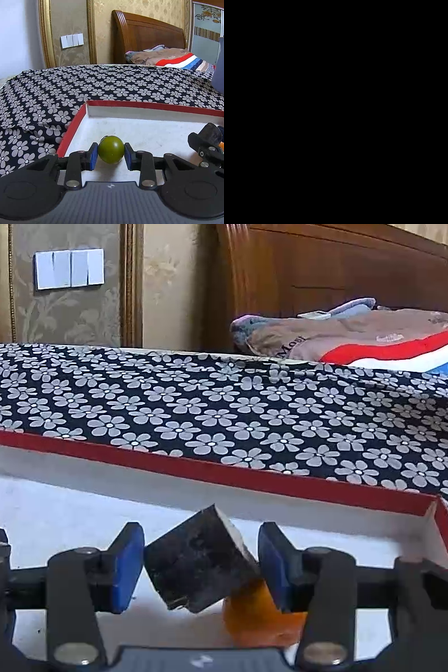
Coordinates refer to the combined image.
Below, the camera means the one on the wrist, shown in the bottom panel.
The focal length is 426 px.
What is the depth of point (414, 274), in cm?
179.8
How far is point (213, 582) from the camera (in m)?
0.133
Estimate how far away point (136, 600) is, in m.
0.198
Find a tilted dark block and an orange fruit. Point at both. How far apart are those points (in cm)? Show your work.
Tilted dark block: pixel (199, 562), depth ≈ 13.5 cm
Orange fruit: pixel (255, 612), depth ≈ 13.4 cm
Difference in the image plane ≈ 2.7 cm
Depth difference = 13.5 - 13.4 = 0.1 cm
Distance = √(difference in the image plane² + depth difference²) = √(2.7² + 0.1²) = 2.7 cm
